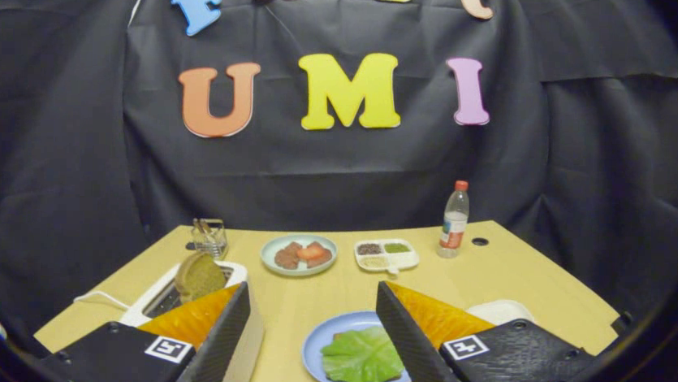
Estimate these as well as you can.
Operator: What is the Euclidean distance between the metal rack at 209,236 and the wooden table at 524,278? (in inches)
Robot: About 31.8 in.
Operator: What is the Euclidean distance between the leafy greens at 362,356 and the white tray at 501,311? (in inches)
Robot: About 11.9 in.
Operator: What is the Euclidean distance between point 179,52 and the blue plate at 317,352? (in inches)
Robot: About 45.9 in.
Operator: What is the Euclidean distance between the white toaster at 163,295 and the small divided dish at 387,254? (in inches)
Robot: About 21.5 in.
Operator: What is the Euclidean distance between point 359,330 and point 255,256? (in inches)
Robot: About 15.3 in.
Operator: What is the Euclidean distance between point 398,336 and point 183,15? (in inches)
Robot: About 50.3 in.
